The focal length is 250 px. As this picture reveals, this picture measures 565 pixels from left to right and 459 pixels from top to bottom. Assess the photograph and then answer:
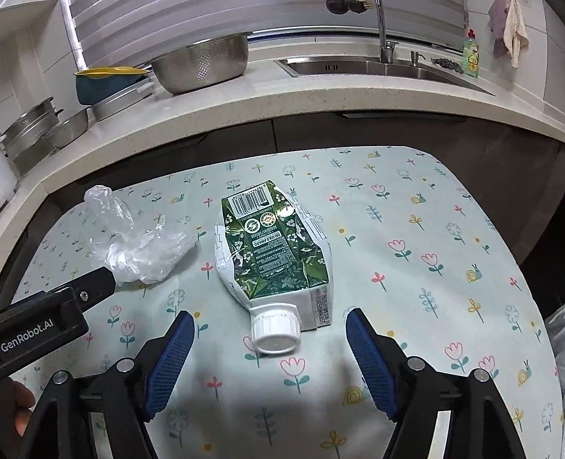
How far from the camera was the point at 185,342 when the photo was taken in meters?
0.099

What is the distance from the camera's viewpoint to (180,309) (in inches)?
6.97

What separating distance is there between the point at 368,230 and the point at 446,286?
84 millimetres

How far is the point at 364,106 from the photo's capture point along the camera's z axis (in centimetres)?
36.3

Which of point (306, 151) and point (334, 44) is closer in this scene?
point (306, 151)

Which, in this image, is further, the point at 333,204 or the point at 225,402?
the point at 333,204

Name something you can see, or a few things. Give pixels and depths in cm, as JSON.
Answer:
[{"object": "sink", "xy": [381, 68], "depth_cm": 69.9}, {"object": "white screw cap", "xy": [275, 333], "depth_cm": 12.1}]

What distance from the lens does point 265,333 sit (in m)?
0.122

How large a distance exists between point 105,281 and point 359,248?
189 millimetres

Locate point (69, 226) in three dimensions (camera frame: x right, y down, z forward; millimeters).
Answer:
(-365, -15, 314)

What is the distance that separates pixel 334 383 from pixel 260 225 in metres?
0.128

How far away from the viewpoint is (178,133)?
0.360 meters

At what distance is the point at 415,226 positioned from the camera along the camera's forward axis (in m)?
0.207

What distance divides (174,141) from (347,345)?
1.279ft

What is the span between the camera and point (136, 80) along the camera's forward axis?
58.7cm

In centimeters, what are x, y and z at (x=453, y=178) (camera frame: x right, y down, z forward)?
(21.6, -7.0, 25.8)

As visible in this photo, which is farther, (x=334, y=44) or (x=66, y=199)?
(x=334, y=44)

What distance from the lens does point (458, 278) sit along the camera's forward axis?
16.2 cm
